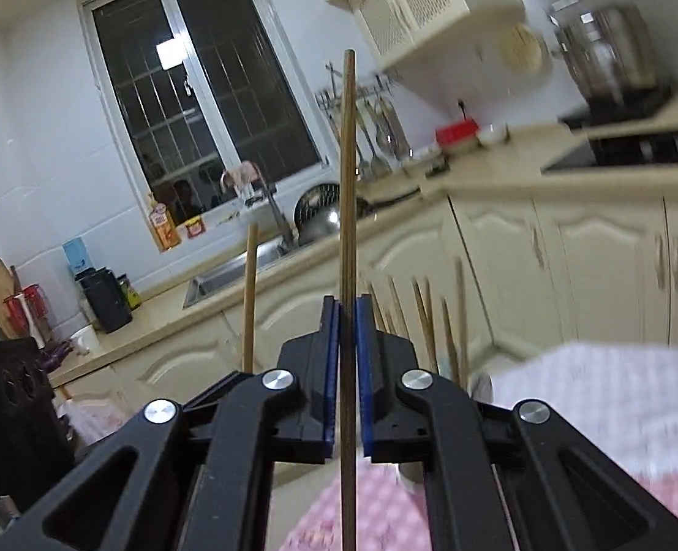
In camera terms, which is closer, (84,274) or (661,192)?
(661,192)

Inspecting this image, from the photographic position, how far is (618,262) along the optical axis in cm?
73.9

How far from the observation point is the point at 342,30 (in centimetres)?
161.0

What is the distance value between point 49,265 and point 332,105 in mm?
1512

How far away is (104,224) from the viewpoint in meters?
1.432

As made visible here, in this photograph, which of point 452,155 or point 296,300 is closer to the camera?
point 296,300

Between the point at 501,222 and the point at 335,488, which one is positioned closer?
the point at 335,488

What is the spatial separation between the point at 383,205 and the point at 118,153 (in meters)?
1.180

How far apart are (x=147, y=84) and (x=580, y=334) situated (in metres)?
2.044

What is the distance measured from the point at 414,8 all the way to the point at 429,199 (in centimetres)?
79.2

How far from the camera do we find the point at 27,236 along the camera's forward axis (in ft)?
3.900

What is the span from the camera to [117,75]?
1404 millimetres

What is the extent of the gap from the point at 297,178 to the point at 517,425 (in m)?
1.772

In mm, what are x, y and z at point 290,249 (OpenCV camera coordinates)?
(-192, -102, 1479)

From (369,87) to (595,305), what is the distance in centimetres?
143.5

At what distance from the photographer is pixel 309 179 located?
5.799 ft

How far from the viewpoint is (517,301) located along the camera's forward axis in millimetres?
1231

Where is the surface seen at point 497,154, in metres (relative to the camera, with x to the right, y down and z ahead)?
(0.641, -0.468, 1.370)

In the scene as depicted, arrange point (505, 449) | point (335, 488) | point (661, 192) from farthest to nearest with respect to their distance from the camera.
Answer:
point (661, 192)
point (335, 488)
point (505, 449)

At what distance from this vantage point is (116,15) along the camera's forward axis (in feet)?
4.335

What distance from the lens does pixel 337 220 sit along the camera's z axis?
52.70 inches

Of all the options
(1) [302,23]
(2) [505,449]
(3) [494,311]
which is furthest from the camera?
(1) [302,23]

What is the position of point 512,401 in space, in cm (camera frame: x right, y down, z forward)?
(21.5, 16.7, 42.6)
